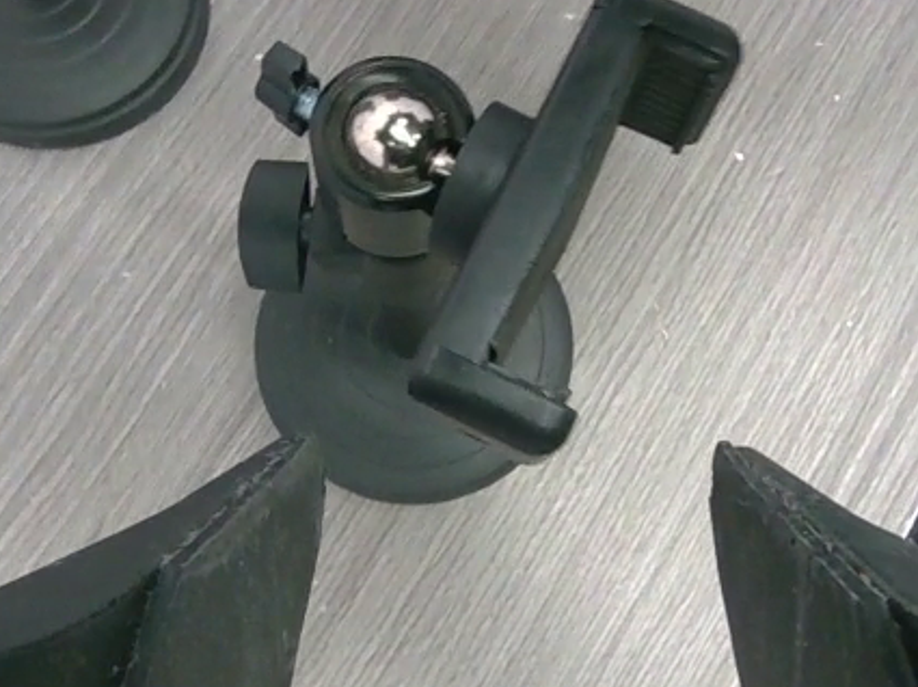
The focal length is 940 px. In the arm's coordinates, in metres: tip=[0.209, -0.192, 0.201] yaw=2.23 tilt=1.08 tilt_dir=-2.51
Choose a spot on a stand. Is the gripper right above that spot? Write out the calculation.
Stand: at (48, 42)
Going straight down, the gripper lands at: (509, 456)
Error right in the image ≈ -0.158 m
Error up in the image ≈ 0.160 m
Image right, in the arm's axes = (cos(yaw), sin(yaw)) = (cos(2.23), sin(2.23)) = (-0.612, 0.790)
Image up, in the arm's axes = (-sin(yaw), cos(yaw)) = (-0.790, -0.612)
Move = error right × image right + error up × image up = -0.158 × (-0.612, 0.790) + 0.160 × (-0.790, -0.612) = (-0.030, -0.223) m
New position = tip + move = (0.209, -0.192) + (-0.030, -0.223) = (0.179, -0.415) m
Length of the move = √((-0.030)² + (-0.223)²) = 0.225 m
Lined up (within 0.02 m)? 0.225 ≥ 0.02, so no
